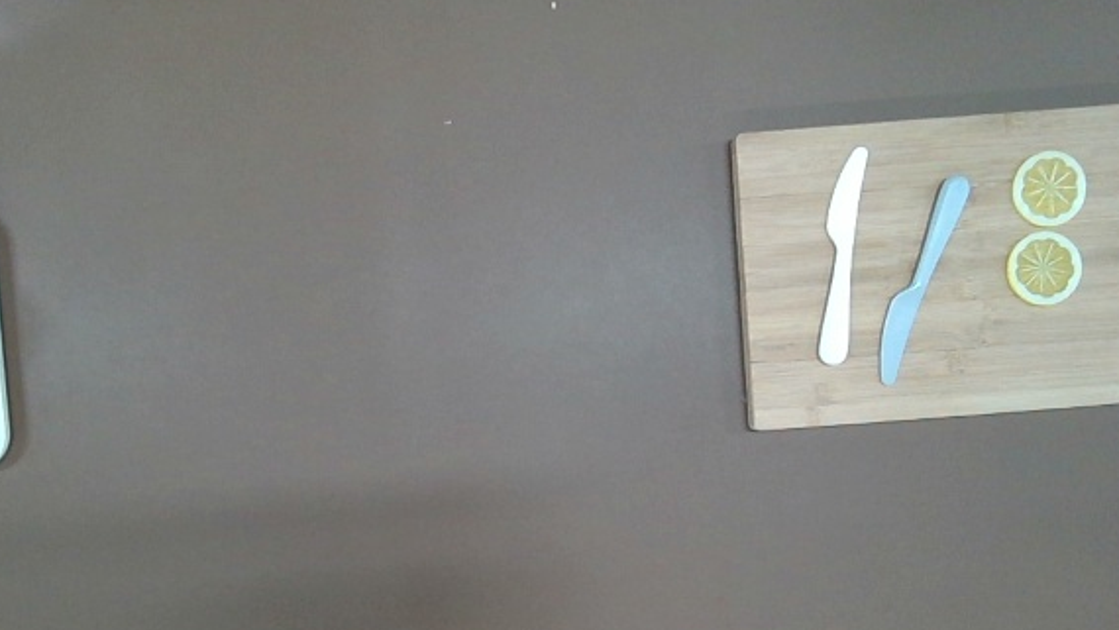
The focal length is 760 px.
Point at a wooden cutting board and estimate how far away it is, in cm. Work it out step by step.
Location: (984, 354)
Endpoints: (937, 118), (959, 415)
Apparent size = √((959 - 937)² + (415 - 118)²) = 298 px
Real size ≈ 24.0 cm
Depth = focal length · real size / apparent size = 760 · 24.0 / 298 = 61.2 cm
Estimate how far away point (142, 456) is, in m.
0.636
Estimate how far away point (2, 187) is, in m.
0.626
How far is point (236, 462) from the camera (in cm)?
63.5
